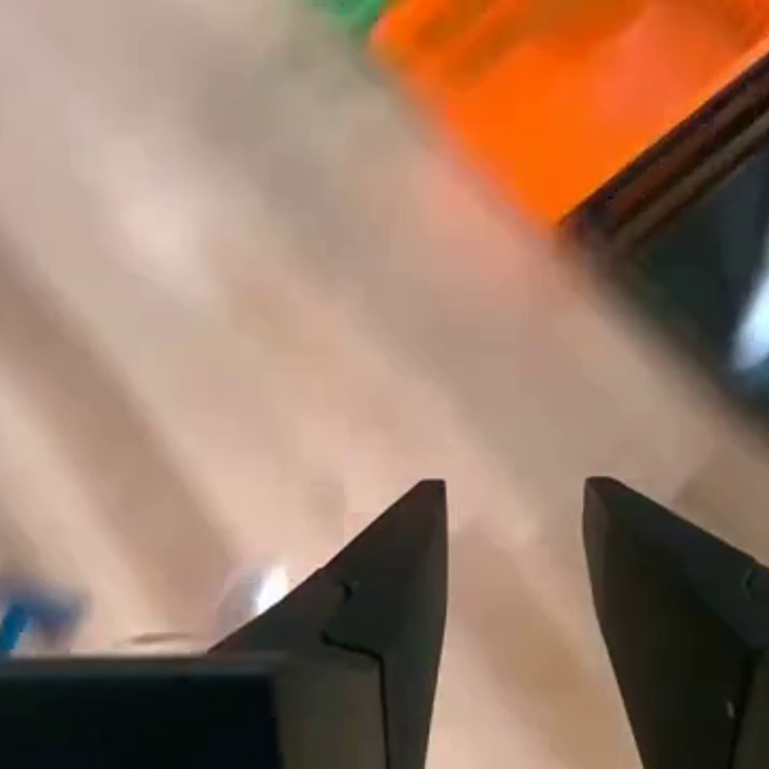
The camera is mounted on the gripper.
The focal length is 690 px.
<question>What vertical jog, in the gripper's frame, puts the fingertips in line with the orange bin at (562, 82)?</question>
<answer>Up by 7.4 cm</answer>
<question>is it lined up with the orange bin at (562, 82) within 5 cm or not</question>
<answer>No</answer>
